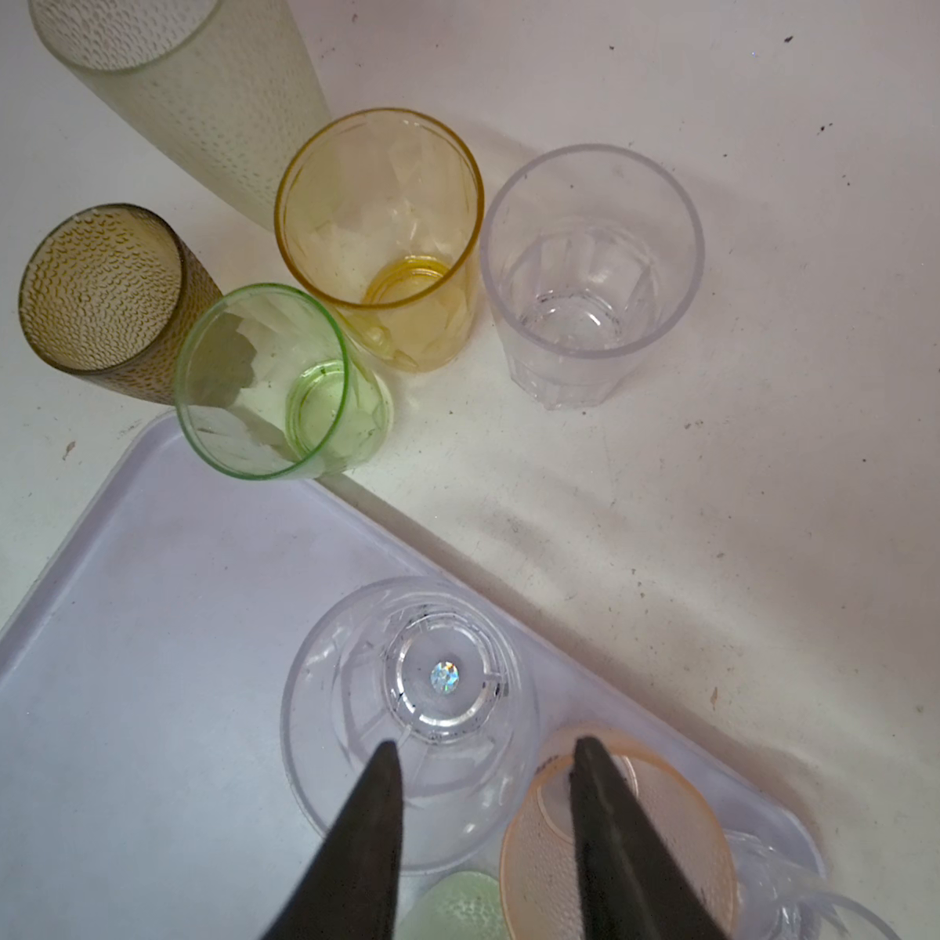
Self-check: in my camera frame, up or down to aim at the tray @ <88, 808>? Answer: down
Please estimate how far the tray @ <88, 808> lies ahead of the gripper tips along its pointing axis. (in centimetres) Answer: ~9.4cm
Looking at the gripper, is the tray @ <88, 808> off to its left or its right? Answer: left
